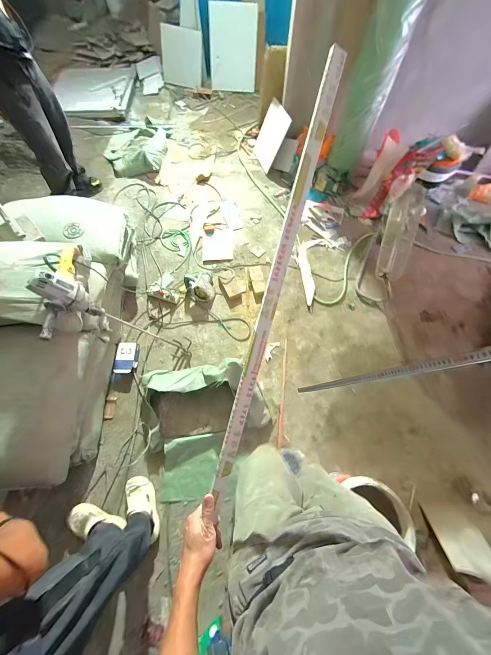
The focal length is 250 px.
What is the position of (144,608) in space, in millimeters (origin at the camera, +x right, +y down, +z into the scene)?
(-458, 1274, 1145)

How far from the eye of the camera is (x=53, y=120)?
5.202 ft

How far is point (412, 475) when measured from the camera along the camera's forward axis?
1.302 meters

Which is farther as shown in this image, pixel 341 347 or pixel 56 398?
pixel 341 347

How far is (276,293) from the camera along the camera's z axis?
19.63 inches

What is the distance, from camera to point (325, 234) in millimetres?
1909

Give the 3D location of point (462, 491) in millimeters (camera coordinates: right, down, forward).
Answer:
(1092, 823, 1270)

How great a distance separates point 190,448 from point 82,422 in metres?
0.551

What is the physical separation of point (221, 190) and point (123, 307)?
4.061ft

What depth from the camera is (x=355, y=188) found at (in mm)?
2070

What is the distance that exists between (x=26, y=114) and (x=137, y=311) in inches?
48.61

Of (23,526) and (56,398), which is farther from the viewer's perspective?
(56,398)

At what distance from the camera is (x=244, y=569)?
0.443 metres

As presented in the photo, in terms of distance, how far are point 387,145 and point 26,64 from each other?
2.051 m

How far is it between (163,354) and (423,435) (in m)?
1.547

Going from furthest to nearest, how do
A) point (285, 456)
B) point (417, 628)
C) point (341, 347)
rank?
point (341, 347), point (285, 456), point (417, 628)

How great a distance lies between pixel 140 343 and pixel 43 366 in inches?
21.49

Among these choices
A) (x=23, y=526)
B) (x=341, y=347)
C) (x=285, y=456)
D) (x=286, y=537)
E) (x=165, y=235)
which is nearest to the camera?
(x=286, y=537)

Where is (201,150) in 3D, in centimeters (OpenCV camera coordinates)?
(-39.0, -157.6, 224.7)

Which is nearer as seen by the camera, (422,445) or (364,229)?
(422,445)

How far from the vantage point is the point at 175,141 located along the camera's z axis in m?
2.277

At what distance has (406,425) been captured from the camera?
54.80 inches

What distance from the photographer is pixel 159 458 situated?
1.331m
